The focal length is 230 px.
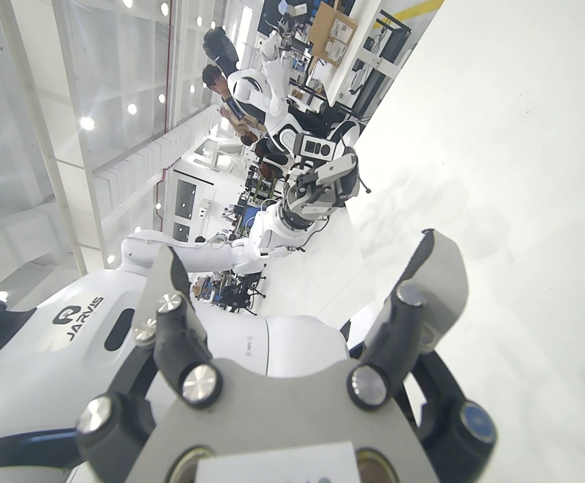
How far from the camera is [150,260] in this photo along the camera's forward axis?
541 millimetres

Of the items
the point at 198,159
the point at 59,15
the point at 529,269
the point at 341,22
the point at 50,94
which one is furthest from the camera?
the point at 198,159

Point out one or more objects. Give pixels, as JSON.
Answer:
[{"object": "tie", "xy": [364, 182]}]

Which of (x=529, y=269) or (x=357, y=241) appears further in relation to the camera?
(x=357, y=241)

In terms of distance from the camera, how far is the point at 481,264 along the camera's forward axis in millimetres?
221

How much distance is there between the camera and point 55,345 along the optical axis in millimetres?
315

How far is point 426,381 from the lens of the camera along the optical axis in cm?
7.6

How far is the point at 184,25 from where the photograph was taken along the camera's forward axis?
401.2 centimetres

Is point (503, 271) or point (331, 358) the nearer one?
point (503, 271)

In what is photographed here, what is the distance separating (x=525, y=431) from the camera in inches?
6.33

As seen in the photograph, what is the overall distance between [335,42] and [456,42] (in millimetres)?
1409

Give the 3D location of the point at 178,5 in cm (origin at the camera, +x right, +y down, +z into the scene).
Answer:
(-207.6, -432.0, 378.8)

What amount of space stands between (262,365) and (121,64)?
5083mm

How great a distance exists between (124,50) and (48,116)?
180.8cm

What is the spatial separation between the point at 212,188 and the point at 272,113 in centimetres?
449.5

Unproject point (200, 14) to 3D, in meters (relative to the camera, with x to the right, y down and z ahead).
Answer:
(-1.884, -4.713, 4.305)

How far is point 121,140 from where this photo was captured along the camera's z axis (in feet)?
13.078

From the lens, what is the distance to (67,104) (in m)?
2.465
